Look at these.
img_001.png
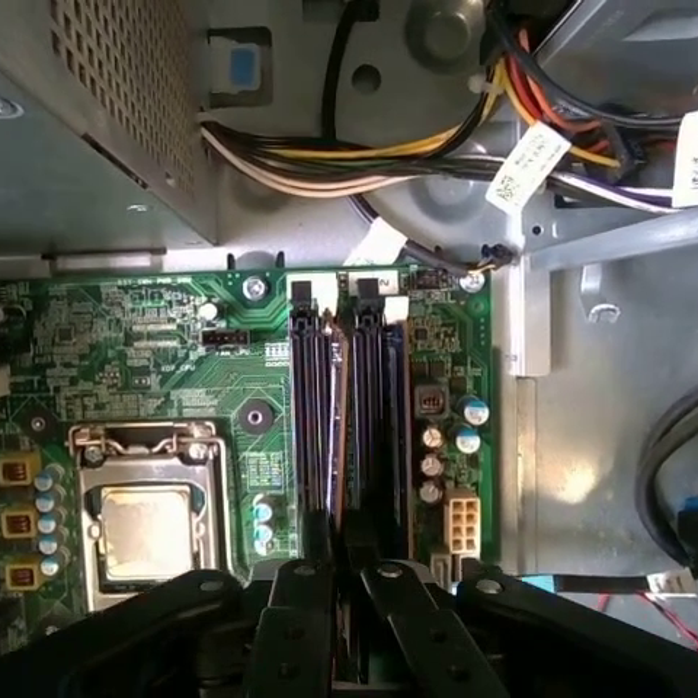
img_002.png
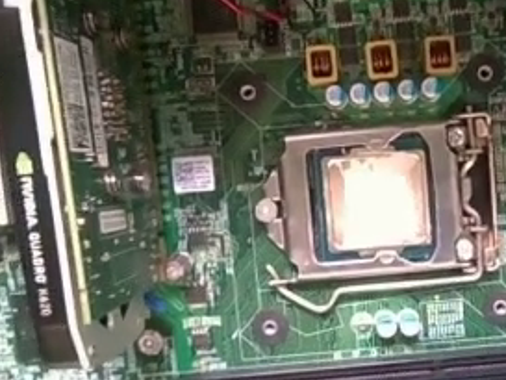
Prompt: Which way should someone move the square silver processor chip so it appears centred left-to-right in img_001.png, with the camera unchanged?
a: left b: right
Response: b: right

